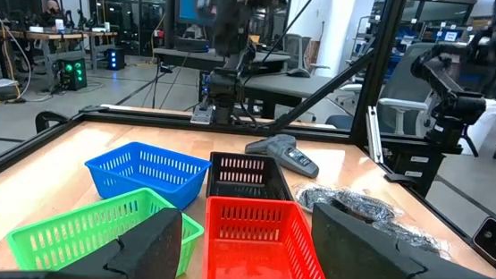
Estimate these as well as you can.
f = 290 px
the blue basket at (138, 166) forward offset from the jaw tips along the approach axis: 38 centimeters.
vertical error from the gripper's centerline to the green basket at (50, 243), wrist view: Down by 12 centimeters.
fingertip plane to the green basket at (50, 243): 15 centimeters.
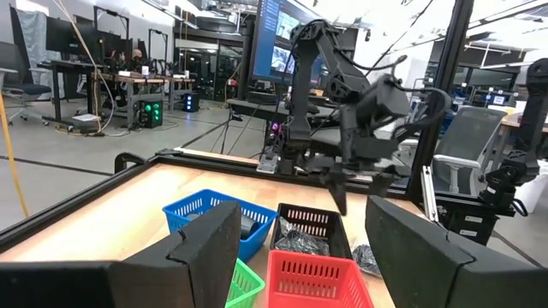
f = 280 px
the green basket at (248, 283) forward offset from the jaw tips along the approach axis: 15 centimeters.
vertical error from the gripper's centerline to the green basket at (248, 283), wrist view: Down by 18 centimeters.
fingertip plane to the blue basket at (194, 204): 34 centimeters.
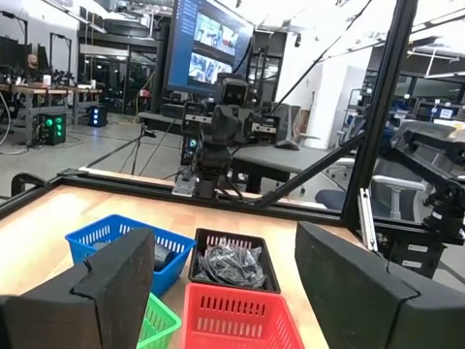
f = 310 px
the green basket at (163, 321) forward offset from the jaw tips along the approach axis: 14 centimeters.
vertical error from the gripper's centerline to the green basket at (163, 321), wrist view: Down by 18 centimeters.
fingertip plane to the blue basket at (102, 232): 34 centimeters.
